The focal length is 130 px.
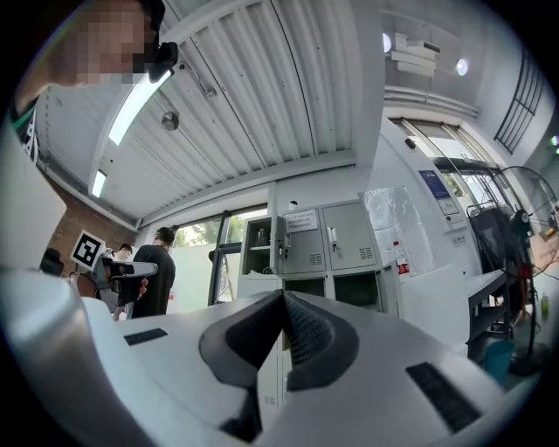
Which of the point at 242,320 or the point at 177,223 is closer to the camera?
the point at 242,320

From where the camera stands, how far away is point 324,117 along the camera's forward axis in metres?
1.202

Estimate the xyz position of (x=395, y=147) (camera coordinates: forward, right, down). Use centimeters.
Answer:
(144.6, 171.7, -119.0)

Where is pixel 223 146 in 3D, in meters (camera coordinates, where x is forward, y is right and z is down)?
(1.504, -0.767, -1.063)

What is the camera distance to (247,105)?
1.084 metres

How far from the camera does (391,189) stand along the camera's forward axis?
84.6 cm

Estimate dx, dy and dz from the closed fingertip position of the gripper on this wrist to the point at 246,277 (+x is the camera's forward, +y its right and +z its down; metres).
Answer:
(0.737, -0.226, 0.288)

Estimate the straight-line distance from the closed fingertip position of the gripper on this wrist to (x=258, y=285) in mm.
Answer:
770

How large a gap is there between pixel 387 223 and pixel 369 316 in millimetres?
969

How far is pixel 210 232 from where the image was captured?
2353 mm

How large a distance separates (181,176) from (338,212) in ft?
8.096

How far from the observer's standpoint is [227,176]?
1977 millimetres

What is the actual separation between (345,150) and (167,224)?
4.131m

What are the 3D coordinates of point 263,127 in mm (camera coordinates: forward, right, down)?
(1331, -211, -1160)

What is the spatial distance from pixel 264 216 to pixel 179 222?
9.244 feet

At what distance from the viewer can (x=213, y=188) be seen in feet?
6.849

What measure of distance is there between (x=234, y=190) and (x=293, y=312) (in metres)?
2.132

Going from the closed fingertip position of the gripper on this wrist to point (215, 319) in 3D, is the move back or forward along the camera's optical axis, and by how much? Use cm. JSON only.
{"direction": "back", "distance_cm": 4.8}

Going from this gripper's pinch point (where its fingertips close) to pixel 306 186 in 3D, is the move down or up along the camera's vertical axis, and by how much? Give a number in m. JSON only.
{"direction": "up", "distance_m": 0.567}

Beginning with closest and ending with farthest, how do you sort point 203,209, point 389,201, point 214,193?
point 389,201 → point 214,193 → point 203,209

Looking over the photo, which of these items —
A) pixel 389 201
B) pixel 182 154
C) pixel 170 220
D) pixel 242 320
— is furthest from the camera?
pixel 170 220

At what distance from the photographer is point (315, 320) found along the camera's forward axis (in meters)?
0.067

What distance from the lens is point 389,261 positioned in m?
0.646

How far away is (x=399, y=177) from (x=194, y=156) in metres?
2.763

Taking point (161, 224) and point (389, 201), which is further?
point (161, 224)

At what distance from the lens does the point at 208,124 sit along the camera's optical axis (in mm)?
1213
